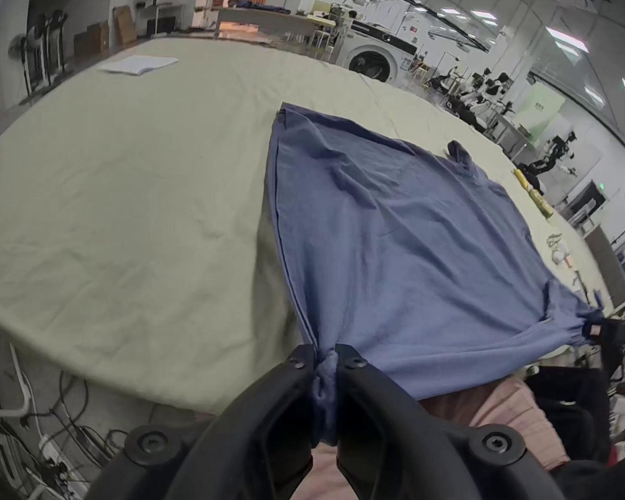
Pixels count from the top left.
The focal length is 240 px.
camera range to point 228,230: 22.3 cm
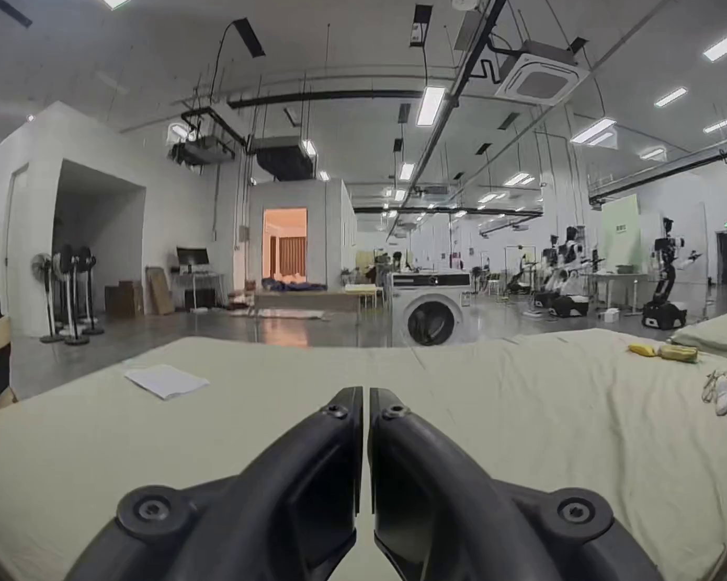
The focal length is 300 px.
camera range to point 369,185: 904.5 cm
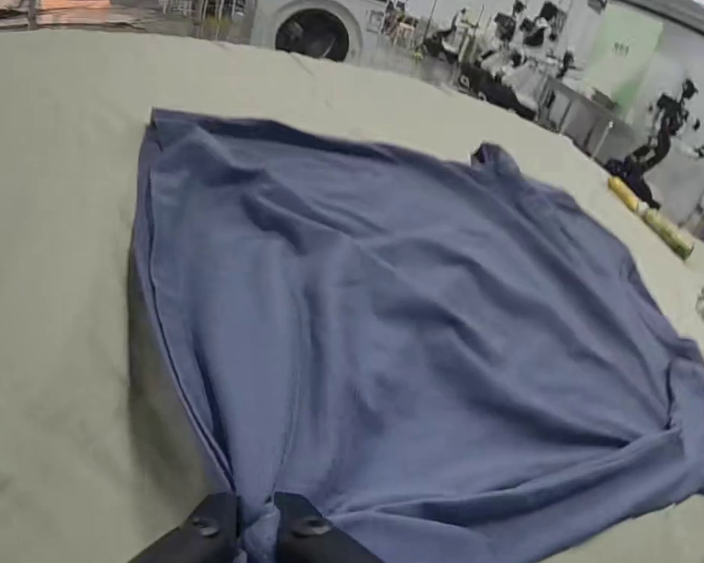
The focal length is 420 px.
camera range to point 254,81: 63.8 cm
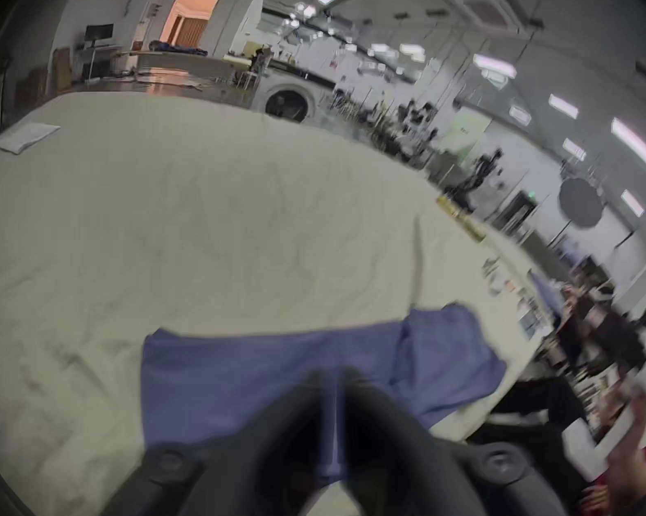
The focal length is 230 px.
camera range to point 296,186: 45.7 cm
